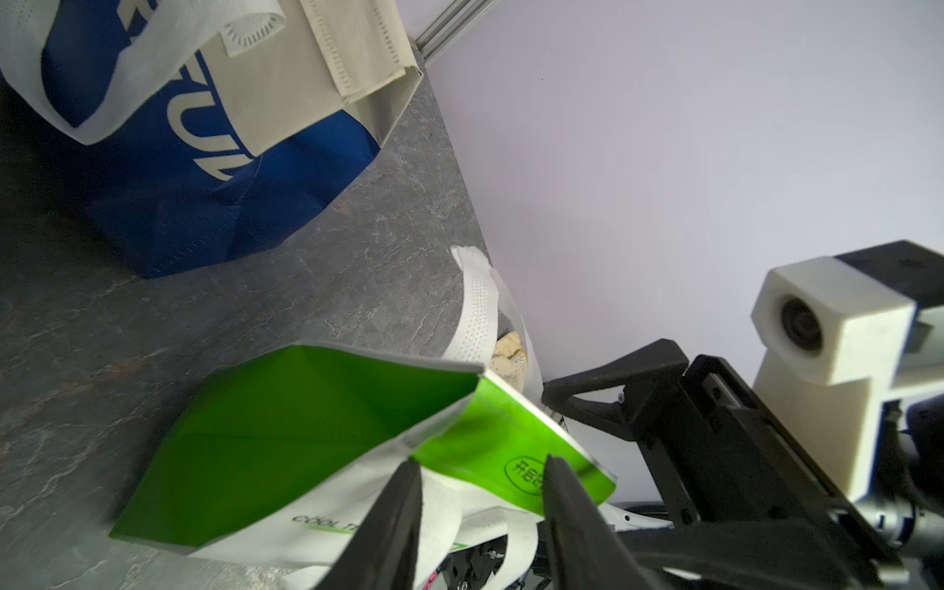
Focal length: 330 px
Lining up with the bag at (227, 119) — what's the left/right and up/down move for the gripper in cm? Leave out the unit. Positive means right and down.
Answer: -11, -9
Lining up with the white handle at (185, 23) — what's the left/right and up/down move for the gripper in cm? Leave out the unit. Count right and down as positive.
Answer: -12, -12
how much further forward from the gripper tips to the white handle at (185, 23)
I need it in cm. Leave out the unit.
Answer: 10
What is the remaining forward travel for the fingers to reach the bag at (227, 119) in cm? Leave out the unit.
Answer: 11
